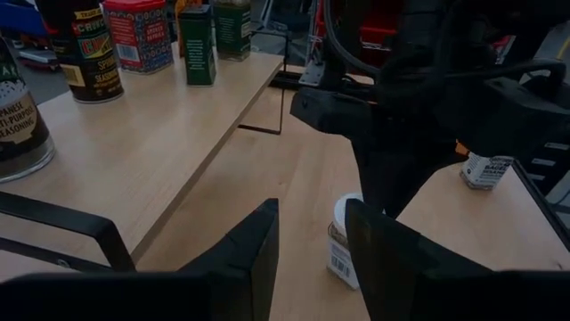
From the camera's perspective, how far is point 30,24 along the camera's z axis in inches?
91.79

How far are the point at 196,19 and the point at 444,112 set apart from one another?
0.873 feet

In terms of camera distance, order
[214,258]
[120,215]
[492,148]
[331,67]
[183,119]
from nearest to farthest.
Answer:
[214,258] → [492,148] → [120,215] → [183,119] → [331,67]

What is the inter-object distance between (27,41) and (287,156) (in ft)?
10.92

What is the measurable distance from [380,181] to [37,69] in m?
3.37

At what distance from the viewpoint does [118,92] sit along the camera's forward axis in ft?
1.02

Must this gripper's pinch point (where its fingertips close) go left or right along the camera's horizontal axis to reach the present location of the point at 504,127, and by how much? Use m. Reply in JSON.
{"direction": "right", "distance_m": 0.105}

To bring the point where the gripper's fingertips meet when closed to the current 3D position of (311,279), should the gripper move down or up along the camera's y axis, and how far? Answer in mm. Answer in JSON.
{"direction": "down", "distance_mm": 110}

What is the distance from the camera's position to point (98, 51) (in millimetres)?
277

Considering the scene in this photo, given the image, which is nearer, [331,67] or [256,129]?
[256,129]

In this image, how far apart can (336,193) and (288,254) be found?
0.434 ft

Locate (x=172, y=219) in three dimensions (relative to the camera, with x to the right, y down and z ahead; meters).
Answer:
(-0.149, 0.073, 0.373)

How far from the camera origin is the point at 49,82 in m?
2.36

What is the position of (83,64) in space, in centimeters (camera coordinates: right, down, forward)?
(-19.6, -9.5, 27.4)

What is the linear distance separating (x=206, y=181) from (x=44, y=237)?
272 millimetres

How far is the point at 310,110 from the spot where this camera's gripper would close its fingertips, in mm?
89

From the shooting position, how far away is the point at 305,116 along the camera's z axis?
0.19m

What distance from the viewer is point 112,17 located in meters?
0.33

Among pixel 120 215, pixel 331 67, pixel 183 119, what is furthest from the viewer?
pixel 331 67

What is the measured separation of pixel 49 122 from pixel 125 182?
12.5 centimetres

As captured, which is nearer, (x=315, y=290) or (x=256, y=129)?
(x=315, y=290)

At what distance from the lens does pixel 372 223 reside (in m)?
0.08

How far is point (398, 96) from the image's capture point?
0.646 ft

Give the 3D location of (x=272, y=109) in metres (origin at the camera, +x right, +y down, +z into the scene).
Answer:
(-0.031, -0.121, 0.644)

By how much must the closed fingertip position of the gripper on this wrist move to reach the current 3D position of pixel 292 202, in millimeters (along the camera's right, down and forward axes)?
(-2, 37, 305)

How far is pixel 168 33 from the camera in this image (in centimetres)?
38.4

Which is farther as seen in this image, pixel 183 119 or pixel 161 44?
pixel 161 44
